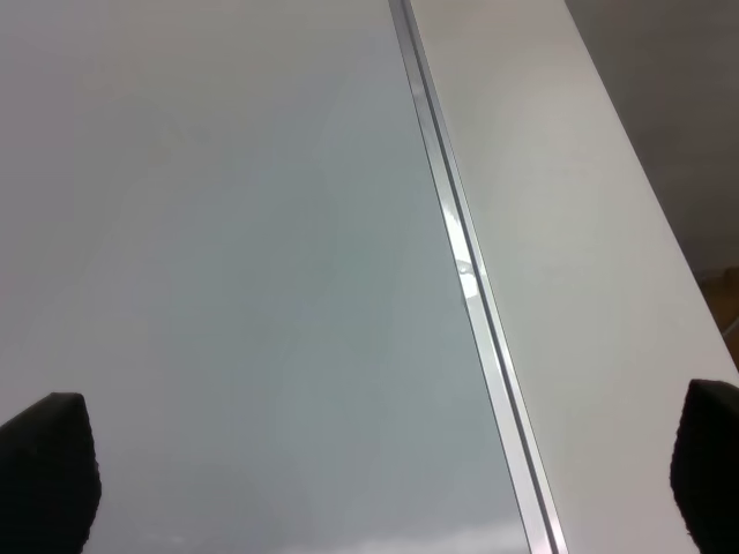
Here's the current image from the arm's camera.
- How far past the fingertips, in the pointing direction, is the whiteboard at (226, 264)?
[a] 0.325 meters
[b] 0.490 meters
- [a] 0.325 meters
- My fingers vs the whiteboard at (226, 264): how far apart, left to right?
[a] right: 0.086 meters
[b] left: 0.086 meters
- [b] left: 0.086 meters
